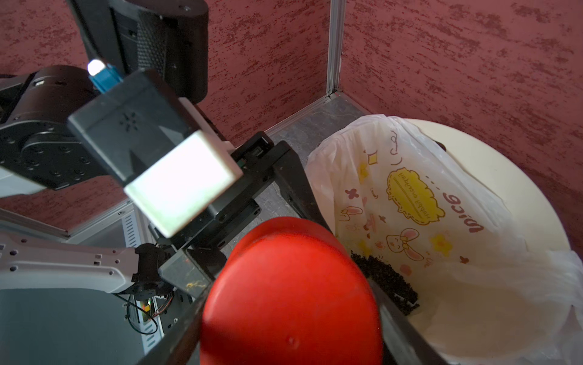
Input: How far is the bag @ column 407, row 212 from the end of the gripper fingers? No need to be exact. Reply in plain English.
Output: The bag @ column 407, row 212 sits 34 cm from the gripper's fingertips.
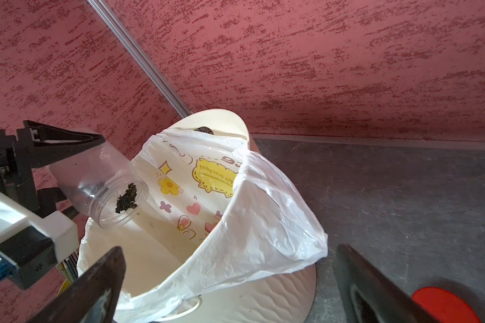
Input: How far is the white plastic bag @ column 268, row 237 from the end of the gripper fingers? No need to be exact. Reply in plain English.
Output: The white plastic bag @ column 268, row 237 sits 11 cm from the gripper's fingertips.
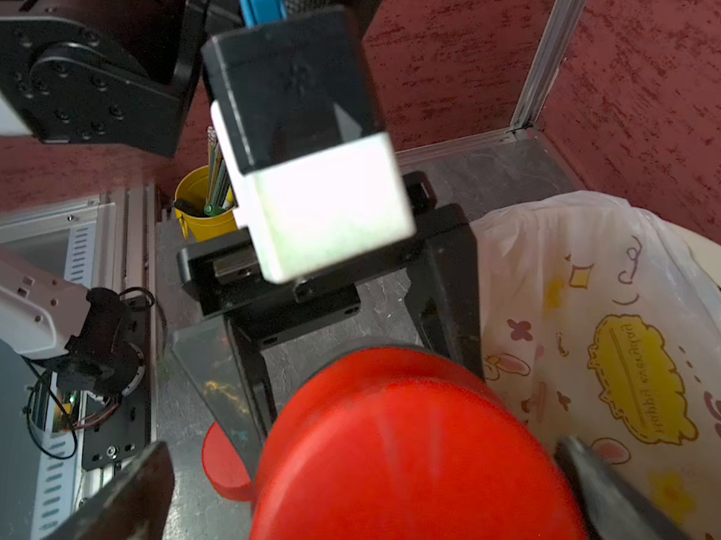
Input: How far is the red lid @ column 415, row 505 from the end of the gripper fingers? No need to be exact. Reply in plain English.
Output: The red lid @ column 415, row 505 sits 3 cm from the gripper's fingertips.
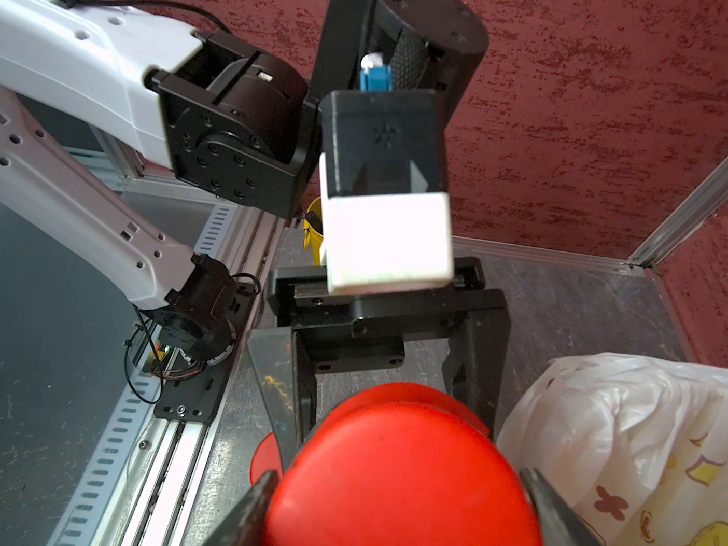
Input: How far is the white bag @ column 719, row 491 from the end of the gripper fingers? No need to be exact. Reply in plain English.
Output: The white bag @ column 719, row 491 sits 26 cm from the gripper's fingertips.
